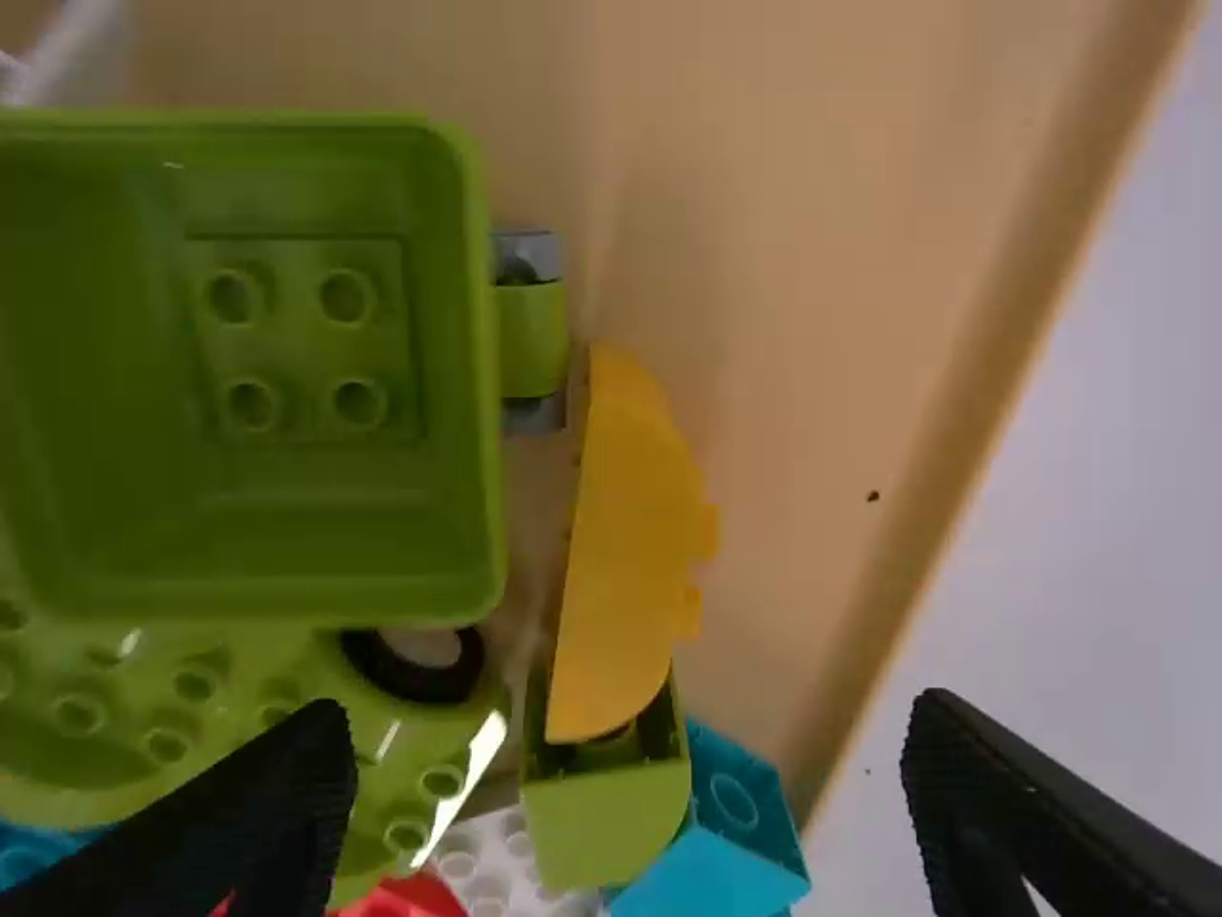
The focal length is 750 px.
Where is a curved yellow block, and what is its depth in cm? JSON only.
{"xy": [642, 524], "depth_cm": 11.8}
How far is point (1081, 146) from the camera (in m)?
0.13
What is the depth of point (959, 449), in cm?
14.8
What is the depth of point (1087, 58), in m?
0.12
